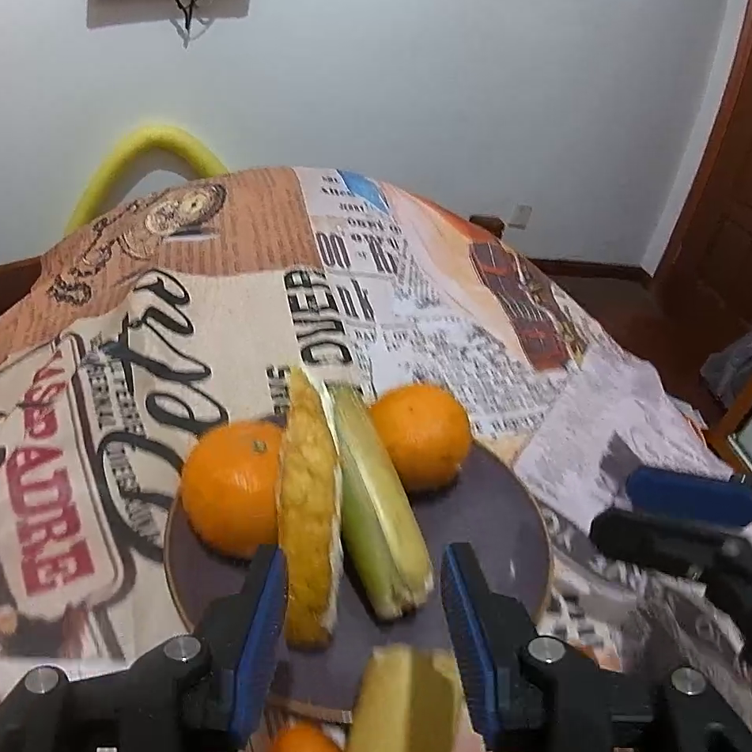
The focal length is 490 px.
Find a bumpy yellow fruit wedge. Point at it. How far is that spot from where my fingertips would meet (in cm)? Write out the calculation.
Where the fingertips would meet: at (367, 561), depth: about 13.1 cm
Bumpy yellow fruit wedge: at (311, 542), depth: about 16.9 cm
Forward = object depth - fingertip depth = 16.9 - 13.1 = 3.8 cm
Right of the fingertips: about -2.0 cm
Down from the fingertips: about 0.3 cm
Total distance = sqrt(forward^2 + right^2 + down^2) = sqrt(3.8^2 + (-2.0)^2 + 0.3^2) = 4.3 cm
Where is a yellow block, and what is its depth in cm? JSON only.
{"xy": [385, 746], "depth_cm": 13.5}
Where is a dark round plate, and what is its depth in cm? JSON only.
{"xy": [493, 533], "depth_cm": 25.4}
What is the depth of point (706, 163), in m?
1.48
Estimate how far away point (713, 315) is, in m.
1.69
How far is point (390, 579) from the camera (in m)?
0.20
